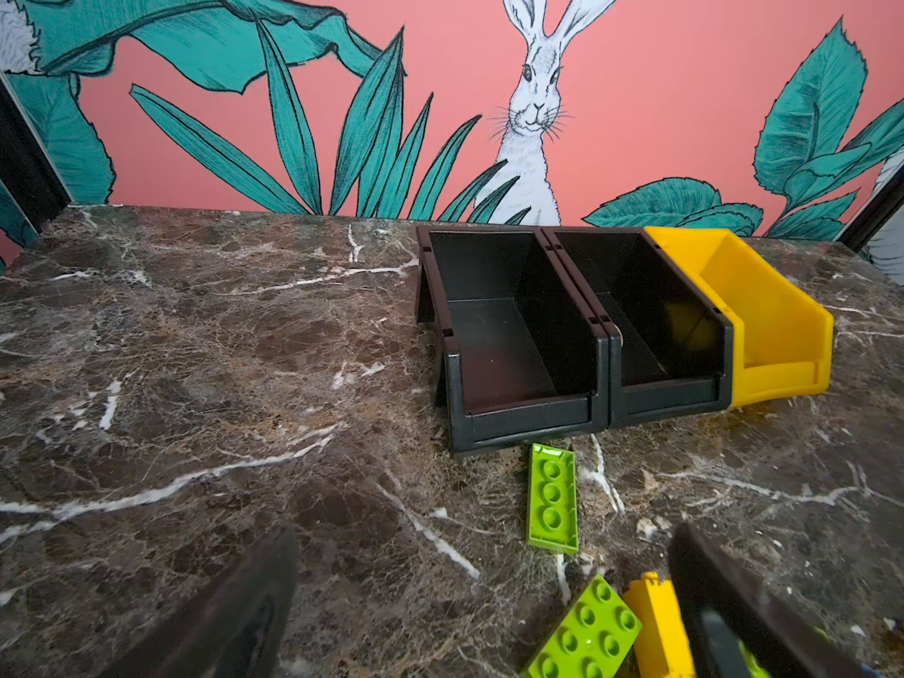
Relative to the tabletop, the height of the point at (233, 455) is 0.0 centimetres.
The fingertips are 15.8 centimetres off the tabletop.
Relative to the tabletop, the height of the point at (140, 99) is 9.2 centimetres.
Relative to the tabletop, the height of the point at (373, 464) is 0.0 centimetres.
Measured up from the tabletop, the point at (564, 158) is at 7.3 centimetres.
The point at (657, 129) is 12.1 centimetres above the tabletop.
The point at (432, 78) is 14.2 centimetres above the tabletop.
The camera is 25.9 centimetres above the tabletop.
